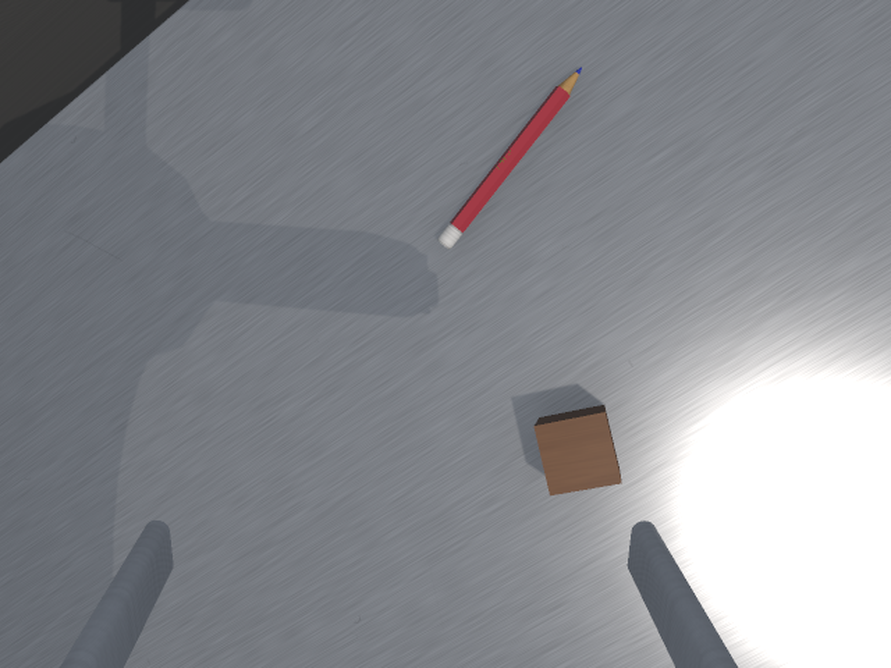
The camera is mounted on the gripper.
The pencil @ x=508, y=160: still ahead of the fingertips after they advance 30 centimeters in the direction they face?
no

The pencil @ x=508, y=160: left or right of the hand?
right

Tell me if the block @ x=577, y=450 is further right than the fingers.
yes

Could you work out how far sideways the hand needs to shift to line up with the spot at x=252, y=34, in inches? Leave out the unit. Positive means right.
-3.4

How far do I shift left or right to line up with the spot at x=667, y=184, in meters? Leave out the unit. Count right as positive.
+0.134

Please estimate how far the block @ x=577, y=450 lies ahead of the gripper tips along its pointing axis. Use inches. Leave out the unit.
6.3

